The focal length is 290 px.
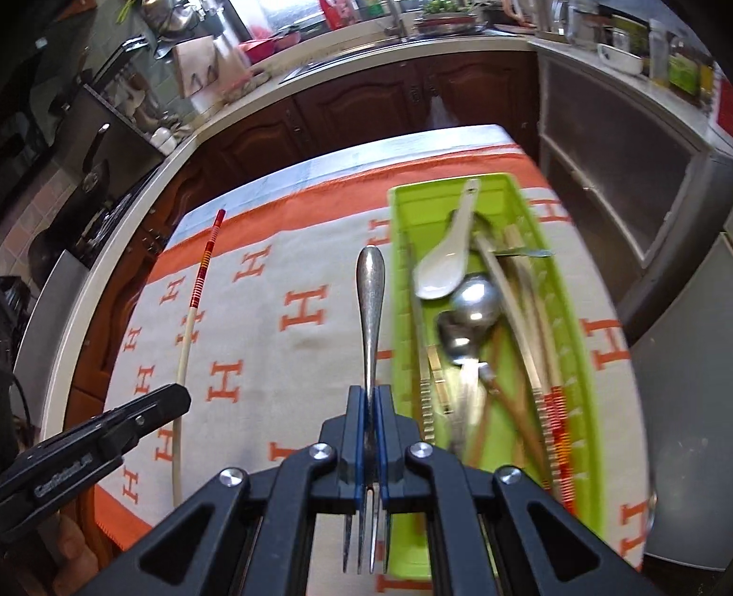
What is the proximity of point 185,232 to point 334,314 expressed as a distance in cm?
43.4

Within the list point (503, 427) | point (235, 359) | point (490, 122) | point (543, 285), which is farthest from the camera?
point (490, 122)

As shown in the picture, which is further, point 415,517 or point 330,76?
point 330,76

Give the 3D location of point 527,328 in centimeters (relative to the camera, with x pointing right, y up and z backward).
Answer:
(11.8, -2.1, -18.9)

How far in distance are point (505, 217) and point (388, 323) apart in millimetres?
155

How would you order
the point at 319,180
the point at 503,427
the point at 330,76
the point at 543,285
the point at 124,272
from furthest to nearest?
the point at 330,76
the point at 124,272
the point at 319,180
the point at 543,285
the point at 503,427

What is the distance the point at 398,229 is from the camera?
0.234m

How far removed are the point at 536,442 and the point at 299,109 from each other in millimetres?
918

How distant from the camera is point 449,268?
0.228 meters

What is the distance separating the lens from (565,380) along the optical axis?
0.484 ft

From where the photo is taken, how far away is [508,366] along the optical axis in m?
0.180

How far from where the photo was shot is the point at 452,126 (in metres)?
0.740

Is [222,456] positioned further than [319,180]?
No

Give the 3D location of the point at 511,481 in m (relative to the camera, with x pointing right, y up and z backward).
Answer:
(0.039, -0.048, -0.058)

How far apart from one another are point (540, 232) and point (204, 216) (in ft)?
1.835

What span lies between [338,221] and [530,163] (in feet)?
0.847

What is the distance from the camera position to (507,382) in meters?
0.174

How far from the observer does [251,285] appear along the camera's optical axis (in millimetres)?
316

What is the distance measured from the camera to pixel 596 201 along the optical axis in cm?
50.0

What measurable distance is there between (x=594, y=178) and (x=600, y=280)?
0.544 meters

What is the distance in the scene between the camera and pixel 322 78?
63.3cm

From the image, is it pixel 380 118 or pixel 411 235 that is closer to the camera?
pixel 411 235

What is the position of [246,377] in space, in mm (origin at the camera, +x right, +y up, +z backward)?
(-113, -73, -247)
